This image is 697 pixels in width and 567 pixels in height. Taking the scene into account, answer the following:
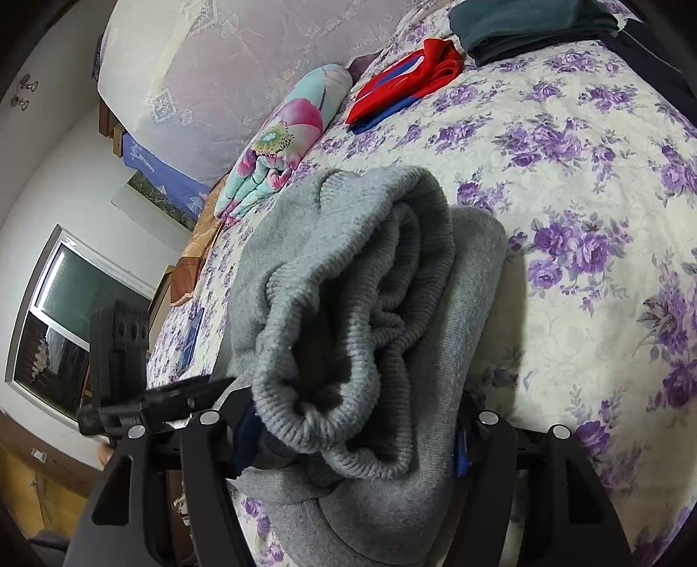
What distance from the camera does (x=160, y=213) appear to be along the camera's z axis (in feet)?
4.67

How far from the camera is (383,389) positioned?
3.37 inches

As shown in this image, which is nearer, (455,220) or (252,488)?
(252,488)

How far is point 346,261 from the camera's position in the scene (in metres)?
0.08

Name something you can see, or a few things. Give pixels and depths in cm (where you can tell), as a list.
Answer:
- window (65, 314)
- rolled floral blanket (283, 144): 44.6 cm
- pants (370, 305): 8.3 cm

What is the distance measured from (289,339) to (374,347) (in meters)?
0.03

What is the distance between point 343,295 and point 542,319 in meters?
0.08

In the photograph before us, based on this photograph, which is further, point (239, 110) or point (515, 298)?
point (239, 110)

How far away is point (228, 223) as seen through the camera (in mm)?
755

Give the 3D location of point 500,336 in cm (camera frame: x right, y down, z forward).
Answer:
(6.6, 1.7, 10.2)

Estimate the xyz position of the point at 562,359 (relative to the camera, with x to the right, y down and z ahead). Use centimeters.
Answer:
(8.3, 2.5, 7.8)

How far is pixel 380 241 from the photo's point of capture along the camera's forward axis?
0.09 metres

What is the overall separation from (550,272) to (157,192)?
200.5 cm

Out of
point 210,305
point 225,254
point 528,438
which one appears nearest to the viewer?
point 528,438

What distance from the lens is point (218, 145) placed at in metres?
0.89

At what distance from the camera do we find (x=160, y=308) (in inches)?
52.02

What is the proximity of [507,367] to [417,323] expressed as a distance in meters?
0.04

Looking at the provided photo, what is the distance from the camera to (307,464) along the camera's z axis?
0.09 meters
